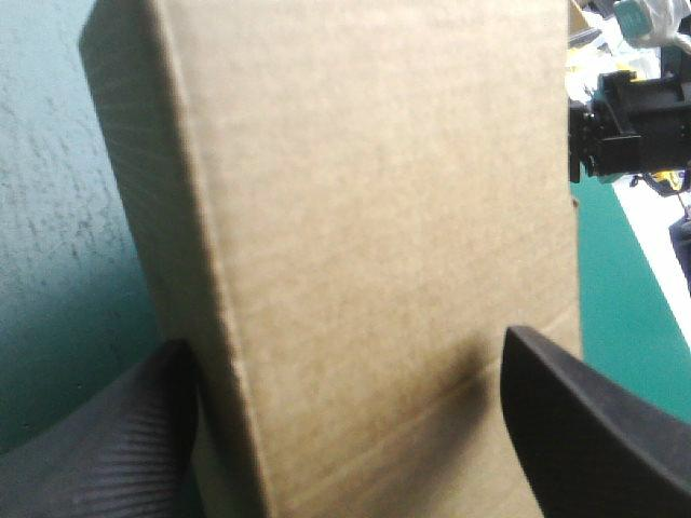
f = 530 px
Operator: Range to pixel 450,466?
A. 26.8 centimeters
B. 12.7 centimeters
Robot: B
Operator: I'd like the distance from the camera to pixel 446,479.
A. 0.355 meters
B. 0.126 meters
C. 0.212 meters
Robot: B
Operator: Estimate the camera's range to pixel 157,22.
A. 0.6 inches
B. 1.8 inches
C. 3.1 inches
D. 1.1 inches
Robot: C
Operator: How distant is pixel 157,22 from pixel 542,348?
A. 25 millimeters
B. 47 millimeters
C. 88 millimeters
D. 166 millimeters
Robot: C
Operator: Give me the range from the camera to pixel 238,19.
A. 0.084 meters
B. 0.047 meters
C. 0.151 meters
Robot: A
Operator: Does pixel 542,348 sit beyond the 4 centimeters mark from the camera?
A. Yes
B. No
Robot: A
